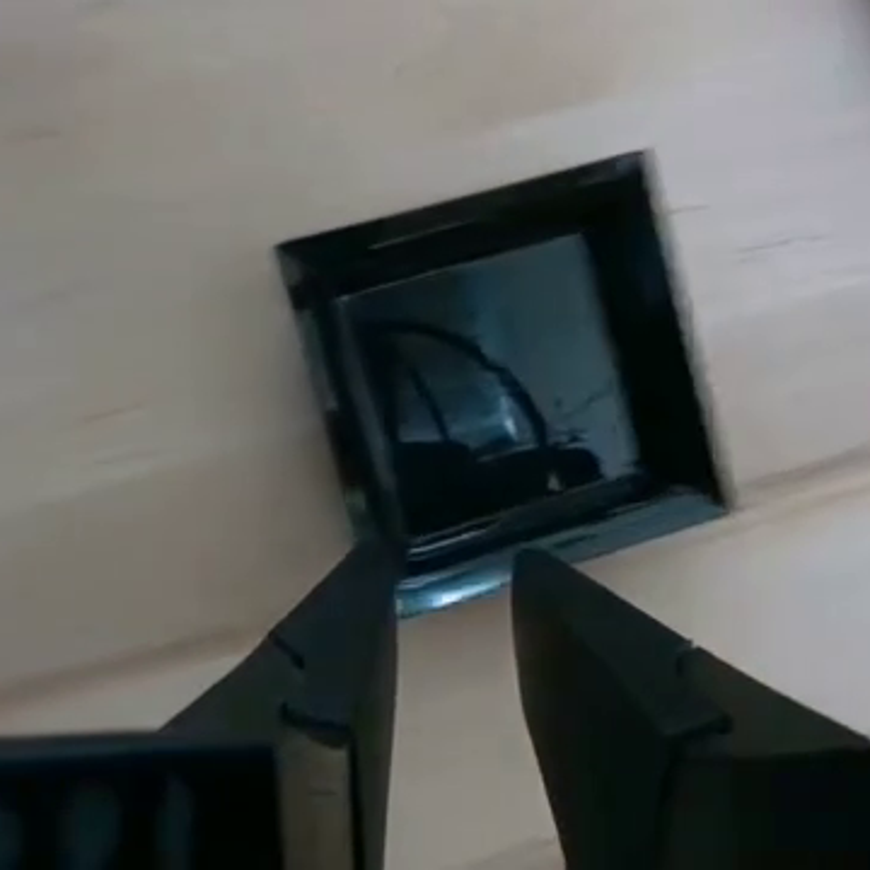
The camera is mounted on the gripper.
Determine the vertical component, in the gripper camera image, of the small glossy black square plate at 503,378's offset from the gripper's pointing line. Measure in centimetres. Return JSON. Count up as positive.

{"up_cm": 1.9}

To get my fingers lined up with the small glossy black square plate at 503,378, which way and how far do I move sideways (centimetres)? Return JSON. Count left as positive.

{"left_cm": -1.0}

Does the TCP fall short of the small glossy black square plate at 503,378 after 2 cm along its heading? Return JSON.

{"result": true}

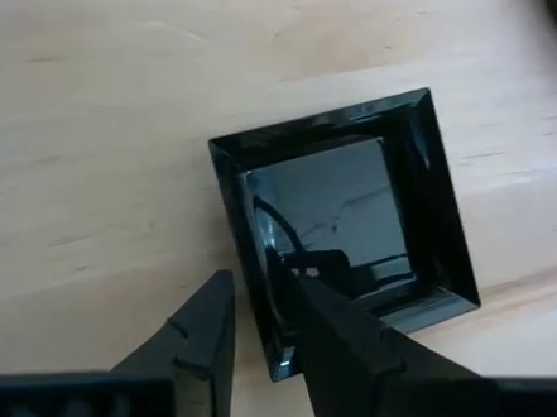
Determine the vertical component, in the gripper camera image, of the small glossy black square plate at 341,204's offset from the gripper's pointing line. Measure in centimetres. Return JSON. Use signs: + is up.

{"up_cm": 2.0}

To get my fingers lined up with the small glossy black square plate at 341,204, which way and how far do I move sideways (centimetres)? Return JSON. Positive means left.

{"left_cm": -2.0}

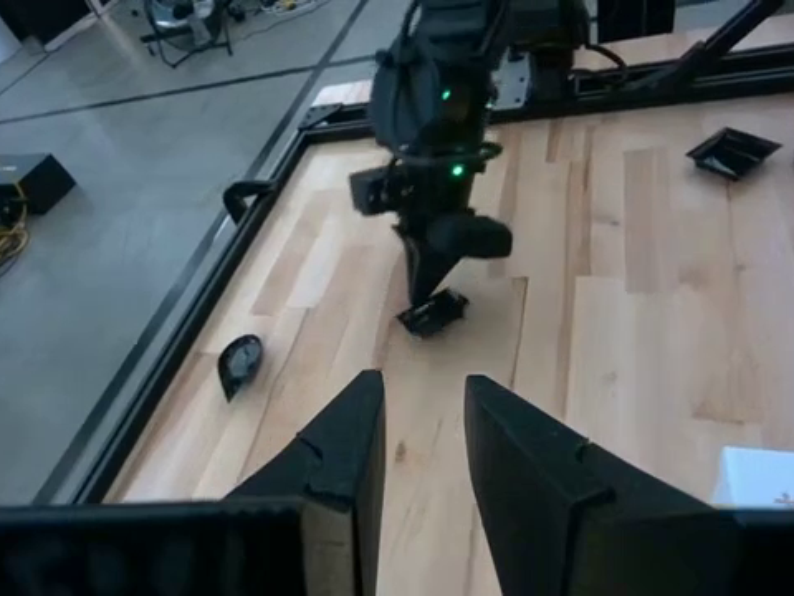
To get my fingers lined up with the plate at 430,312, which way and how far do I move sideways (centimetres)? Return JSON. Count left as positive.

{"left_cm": -3.6}

